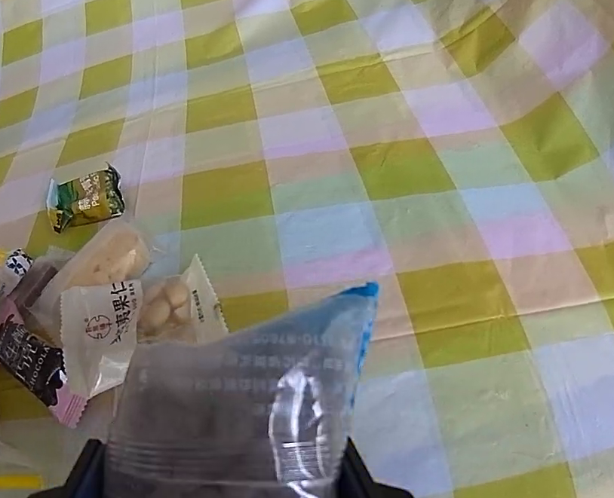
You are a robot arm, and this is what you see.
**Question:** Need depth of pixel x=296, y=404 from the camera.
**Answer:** 8.9 centimetres.

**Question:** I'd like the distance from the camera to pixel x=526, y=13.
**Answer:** 30.4 centimetres.

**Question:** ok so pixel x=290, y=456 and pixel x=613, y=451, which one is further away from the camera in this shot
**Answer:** Pixel x=613, y=451.

